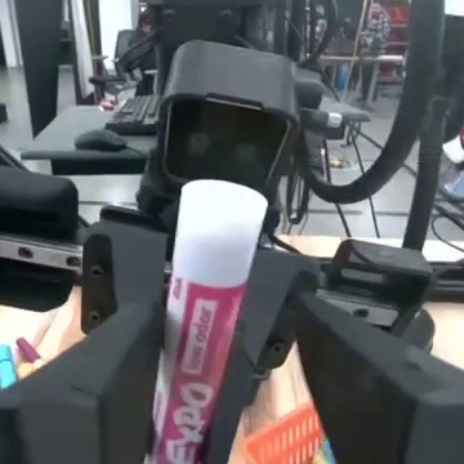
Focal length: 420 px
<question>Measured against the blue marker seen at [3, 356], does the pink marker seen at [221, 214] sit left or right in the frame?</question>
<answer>Right.</answer>
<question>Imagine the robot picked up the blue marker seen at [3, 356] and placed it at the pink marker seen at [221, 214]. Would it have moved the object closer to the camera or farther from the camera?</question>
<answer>Closer.</answer>
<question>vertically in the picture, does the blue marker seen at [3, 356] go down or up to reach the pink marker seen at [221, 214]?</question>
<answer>Up.</answer>
